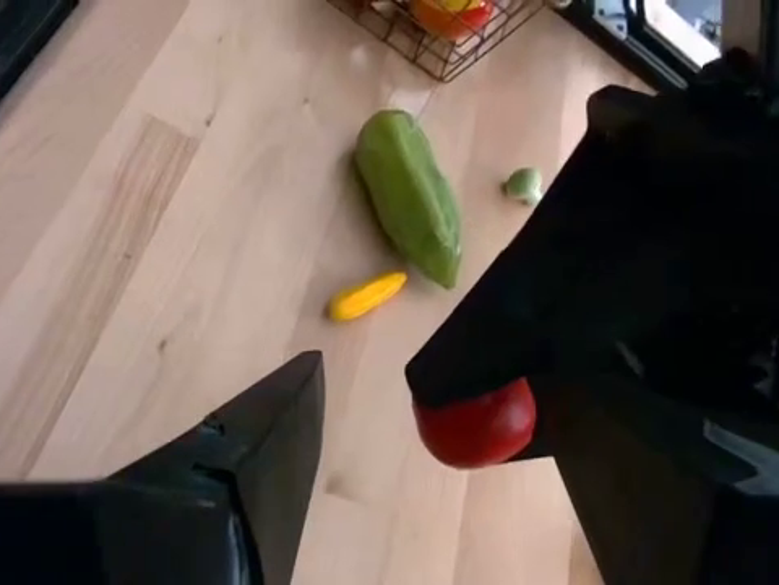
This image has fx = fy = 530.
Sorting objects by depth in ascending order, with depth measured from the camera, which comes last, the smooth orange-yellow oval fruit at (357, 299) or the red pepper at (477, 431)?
The smooth orange-yellow oval fruit
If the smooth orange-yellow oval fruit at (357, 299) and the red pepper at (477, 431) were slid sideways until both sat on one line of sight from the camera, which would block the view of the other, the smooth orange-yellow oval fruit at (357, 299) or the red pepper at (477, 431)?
The red pepper
